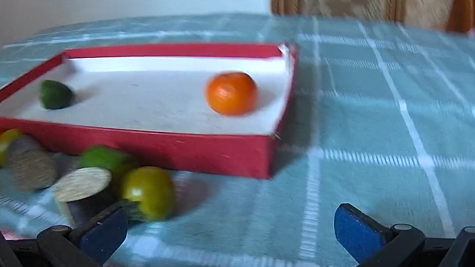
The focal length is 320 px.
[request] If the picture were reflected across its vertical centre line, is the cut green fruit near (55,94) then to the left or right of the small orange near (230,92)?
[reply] Right
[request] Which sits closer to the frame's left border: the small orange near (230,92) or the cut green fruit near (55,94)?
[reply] The cut green fruit
